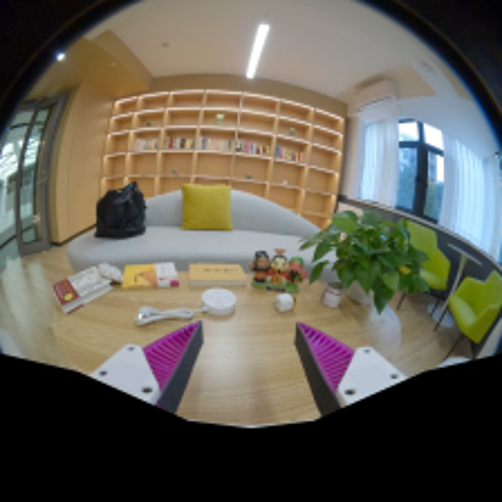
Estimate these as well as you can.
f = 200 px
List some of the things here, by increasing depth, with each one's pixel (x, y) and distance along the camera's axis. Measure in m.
green potted plant: [370, 252], 0.490 m
white round power strip: [216, 301], 0.519 m
yellow book: [155, 274], 0.619 m
yellow book: [200, 274], 0.661 m
colorful figurine set: [279, 272], 0.673 m
black leather bag: [119, 214], 0.980 m
yellow pillow: [205, 207], 1.429 m
light gray sofa: [258, 222], 1.600 m
wooden bookshelf: [287, 153], 2.752 m

